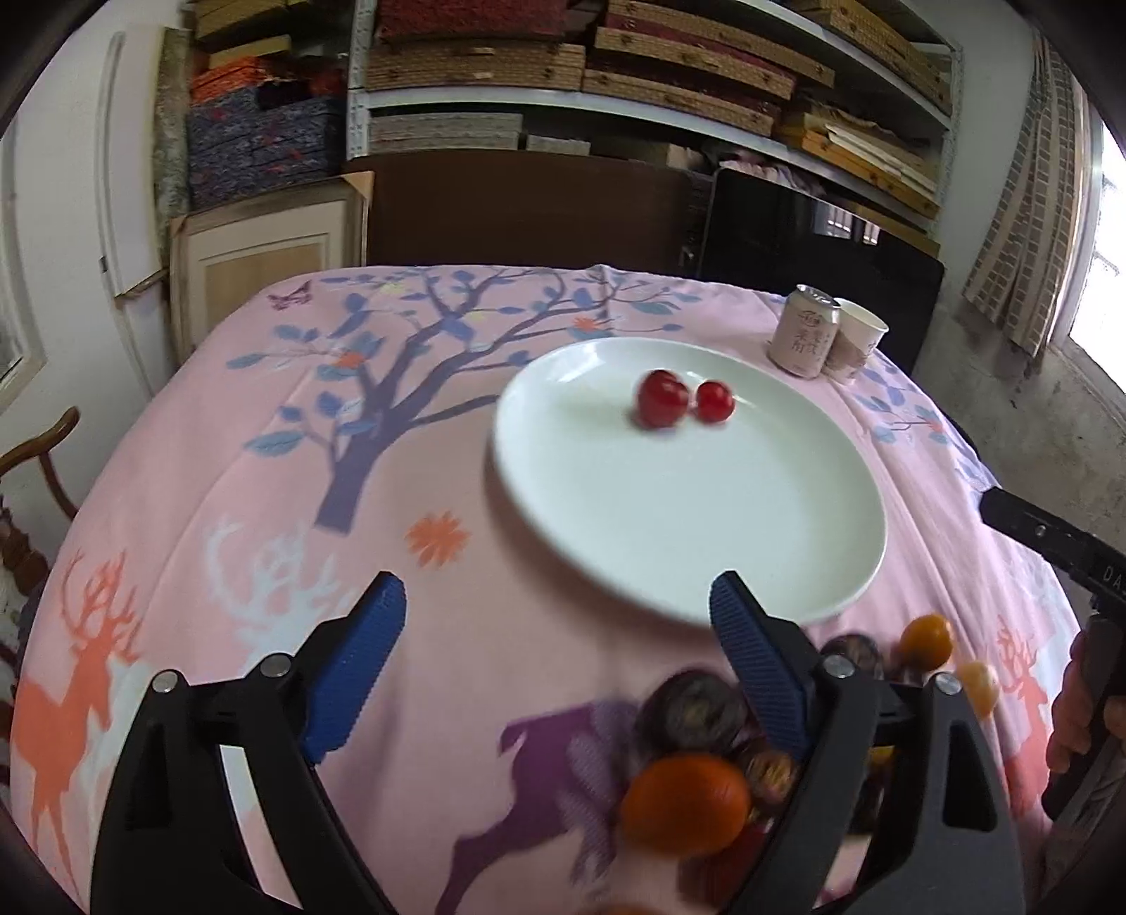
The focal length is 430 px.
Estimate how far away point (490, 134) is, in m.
0.859
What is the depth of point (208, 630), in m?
0.147
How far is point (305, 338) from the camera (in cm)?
36.1
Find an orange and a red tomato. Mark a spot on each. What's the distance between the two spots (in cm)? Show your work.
Orange: pixel (686, 805), depth ≈ 10.2 cm
Red tomato: pixel (662, 395), depth ≈ 28.1 cm
Difference in the image plane ≈ 15.8 cm
Depth difference = 28.1 − 10.2 = 17.9 cm
Distance = √(difference in the image plane² + depth difference²) = √(15.8² + 17.9²) = 23.9 cm
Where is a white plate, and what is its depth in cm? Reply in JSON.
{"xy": [772, 497], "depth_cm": 26.1}
